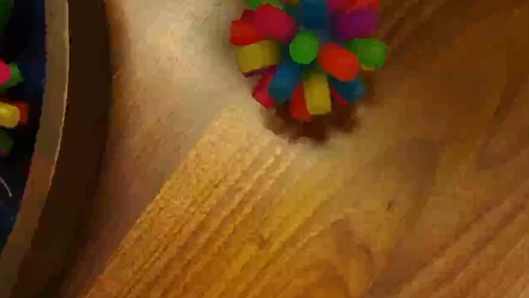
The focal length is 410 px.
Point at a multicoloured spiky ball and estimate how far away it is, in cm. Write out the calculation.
Position in the image: (304, 29)
Edge pixels: (237, 61), (378, 12)
Span in pixels = √((378 − 237)² + (61 − 12)²) = 149 px
True span ≈ 6.4 cm
Distance = focal length × true span / span in pixels = 410 × 6.4 / 149 = 17.6 cm
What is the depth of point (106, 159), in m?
0.244
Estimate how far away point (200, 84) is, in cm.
23.8
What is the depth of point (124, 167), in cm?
24.2
